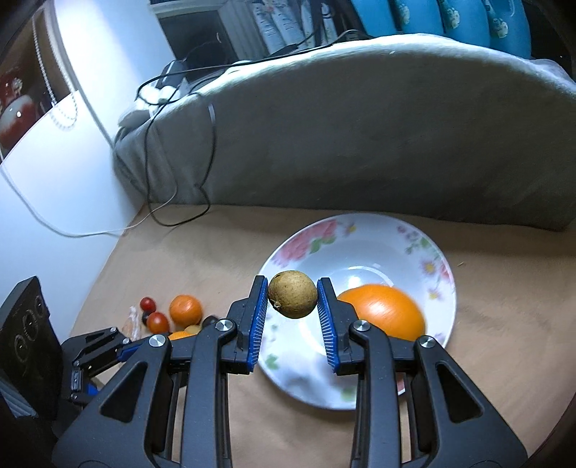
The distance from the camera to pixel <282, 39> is 505 mm.
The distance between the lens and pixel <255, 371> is 174 mm.
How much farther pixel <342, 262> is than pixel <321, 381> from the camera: 78 mm.
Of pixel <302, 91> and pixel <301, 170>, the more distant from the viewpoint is pixel <301, 170>.
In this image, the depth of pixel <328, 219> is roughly 229 mm.
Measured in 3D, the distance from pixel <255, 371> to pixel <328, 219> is 169 mm.
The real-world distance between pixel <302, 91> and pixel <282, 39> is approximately 570 mm.
